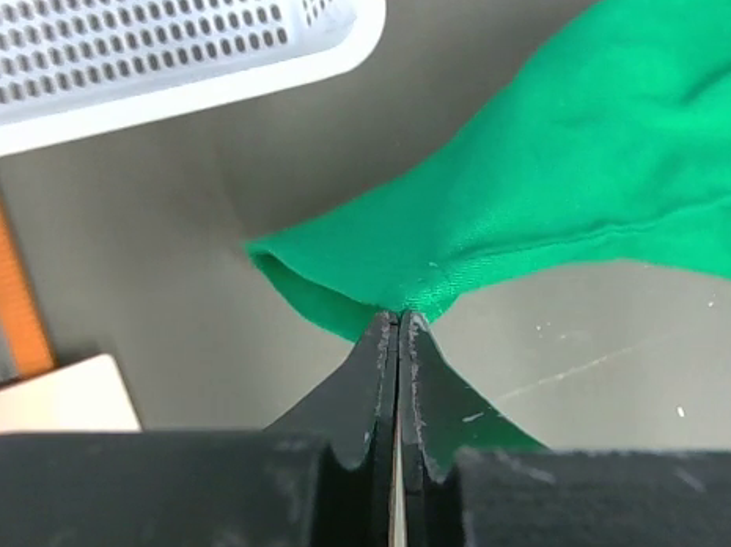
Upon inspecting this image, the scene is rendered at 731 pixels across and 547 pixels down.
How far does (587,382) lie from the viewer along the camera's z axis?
0.471 m

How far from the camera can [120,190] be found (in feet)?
1.347

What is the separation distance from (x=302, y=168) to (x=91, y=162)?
13.7cm

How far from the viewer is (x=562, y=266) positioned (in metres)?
0.459

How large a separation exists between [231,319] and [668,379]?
34.2 centimetres

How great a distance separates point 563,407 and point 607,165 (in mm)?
189

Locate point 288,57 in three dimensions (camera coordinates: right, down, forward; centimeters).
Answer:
(-5.2, -14.7, 41.4)

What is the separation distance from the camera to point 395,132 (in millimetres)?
433

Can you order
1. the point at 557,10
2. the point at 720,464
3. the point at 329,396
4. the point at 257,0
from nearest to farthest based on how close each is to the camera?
the point at 720,464 → the point at 329,396 → the point at 257,0 → the point at 557,10

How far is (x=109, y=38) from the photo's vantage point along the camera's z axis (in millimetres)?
397

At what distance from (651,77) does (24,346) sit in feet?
1.458

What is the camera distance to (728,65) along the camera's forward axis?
1.329ft

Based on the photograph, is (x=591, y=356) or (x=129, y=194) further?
(x=591, y=356)

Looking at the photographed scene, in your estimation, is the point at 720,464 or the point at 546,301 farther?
the point at 546,301

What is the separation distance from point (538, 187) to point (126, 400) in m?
0.298

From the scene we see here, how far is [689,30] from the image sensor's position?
0.404 m

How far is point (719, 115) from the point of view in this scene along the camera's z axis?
408 millimetres

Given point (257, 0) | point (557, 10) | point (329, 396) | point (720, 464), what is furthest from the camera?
point (557, 10)

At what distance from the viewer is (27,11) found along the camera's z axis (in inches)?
15.29

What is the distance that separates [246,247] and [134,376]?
0.114 meters

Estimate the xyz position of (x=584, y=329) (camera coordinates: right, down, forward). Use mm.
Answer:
(168, 43, 467)

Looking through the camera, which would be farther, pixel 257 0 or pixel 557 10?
pixel 557 10

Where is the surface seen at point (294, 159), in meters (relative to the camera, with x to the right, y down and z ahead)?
(-0.049, -0.079, 0.425)
